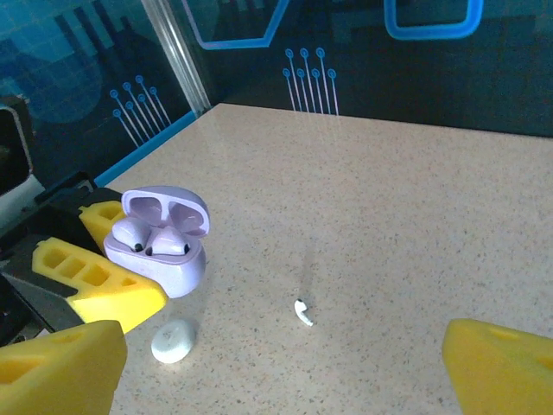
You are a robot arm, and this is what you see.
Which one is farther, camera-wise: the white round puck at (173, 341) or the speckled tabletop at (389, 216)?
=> the speckled tabletop
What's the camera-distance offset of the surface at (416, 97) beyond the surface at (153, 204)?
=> roughly 40.2 cm
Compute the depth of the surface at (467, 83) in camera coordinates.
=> roughly 50.4 cm
